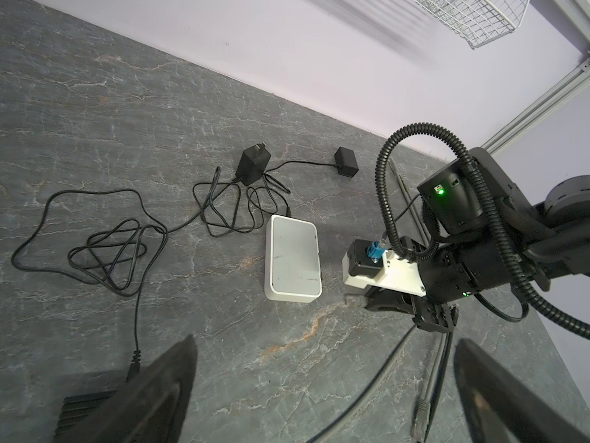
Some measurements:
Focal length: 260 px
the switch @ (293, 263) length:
10.6 cm
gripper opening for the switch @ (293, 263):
7.3 cm
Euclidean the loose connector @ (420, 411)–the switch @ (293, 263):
24.0 cm
